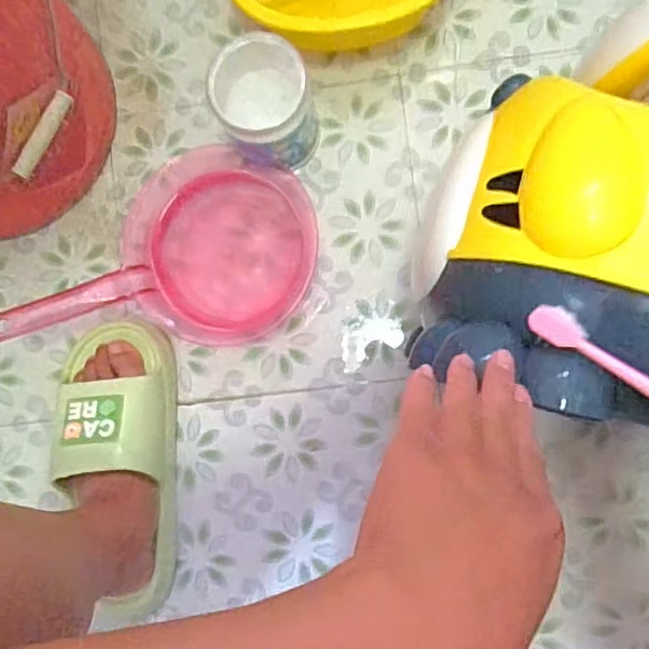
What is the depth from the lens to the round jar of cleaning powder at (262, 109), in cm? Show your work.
Edges: (277, 35), (277, 163)
True size across the view ≈ 11.2 cm
Size in pixels = 163 − 35 = 128 px
Focal length ≈ 650 px
Depth = focal length × true size ÷ size in pixels = 650 × 11.2 ÷ 128 = 56.9 cm
